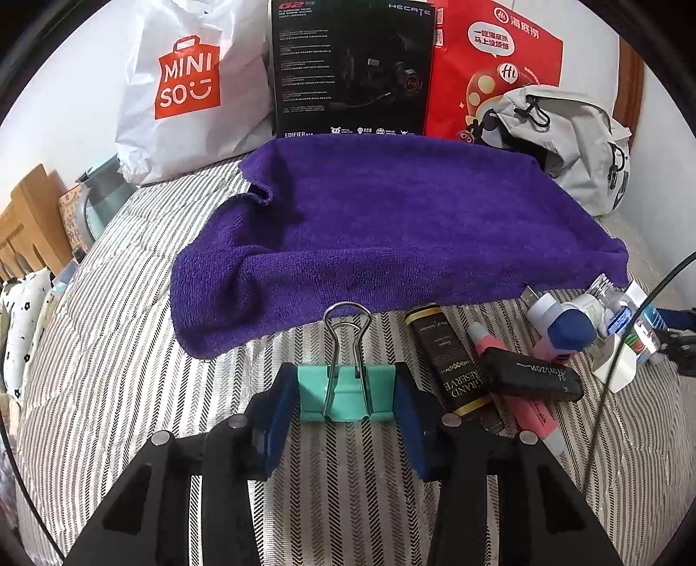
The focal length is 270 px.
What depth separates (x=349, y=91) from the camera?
272mm

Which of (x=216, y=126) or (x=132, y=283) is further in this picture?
(x=216, y=126)

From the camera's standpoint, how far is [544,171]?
0.269 m

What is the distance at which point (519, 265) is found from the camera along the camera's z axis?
13.3cm

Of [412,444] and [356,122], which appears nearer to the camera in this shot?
[412,444]

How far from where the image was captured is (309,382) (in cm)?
11.0

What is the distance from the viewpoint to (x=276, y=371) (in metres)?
0.127

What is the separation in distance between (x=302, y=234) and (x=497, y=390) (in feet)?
0.518

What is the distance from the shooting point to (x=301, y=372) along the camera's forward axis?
0.110 meters

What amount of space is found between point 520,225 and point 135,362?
1.068 feet

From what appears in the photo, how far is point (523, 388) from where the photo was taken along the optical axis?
9.5 cm

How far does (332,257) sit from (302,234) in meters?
0.073

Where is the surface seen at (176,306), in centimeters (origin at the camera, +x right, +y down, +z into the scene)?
(-7.8, 0.2, 10.8)

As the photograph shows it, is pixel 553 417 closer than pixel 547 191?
Yes

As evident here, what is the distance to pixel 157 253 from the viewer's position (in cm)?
19.1

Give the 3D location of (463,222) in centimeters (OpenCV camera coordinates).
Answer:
(10.0, -6.6, 20.1)

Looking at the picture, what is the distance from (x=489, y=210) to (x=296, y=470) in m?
0.256

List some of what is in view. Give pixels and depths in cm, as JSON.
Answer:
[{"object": "rumpled purple terry towel", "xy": [383, 235], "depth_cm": 18.5}, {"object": "black rectangular case", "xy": [531, 375], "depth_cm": 9.7}, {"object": "grey-and-white striped bedspread", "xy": [131, 348], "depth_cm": 13.1}]
